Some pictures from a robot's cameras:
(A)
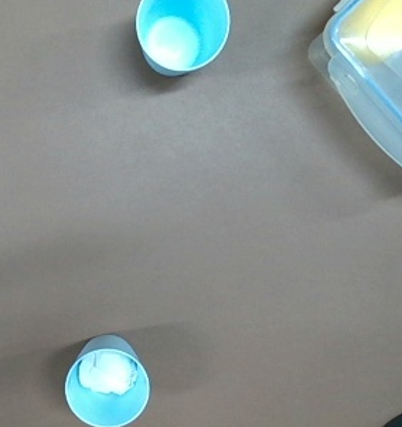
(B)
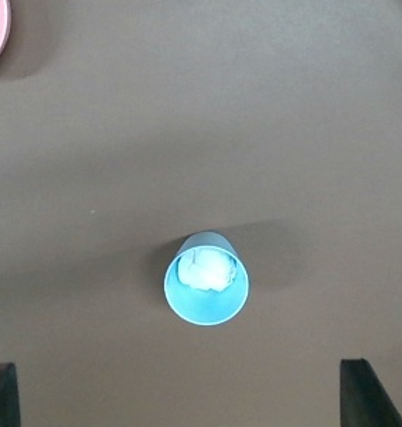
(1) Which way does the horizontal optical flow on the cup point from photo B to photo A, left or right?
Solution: left
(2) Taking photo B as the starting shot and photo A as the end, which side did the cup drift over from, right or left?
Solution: right
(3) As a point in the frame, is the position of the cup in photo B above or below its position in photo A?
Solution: above
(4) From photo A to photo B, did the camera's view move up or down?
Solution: down
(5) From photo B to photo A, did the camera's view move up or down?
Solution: up
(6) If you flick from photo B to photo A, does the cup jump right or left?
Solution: left
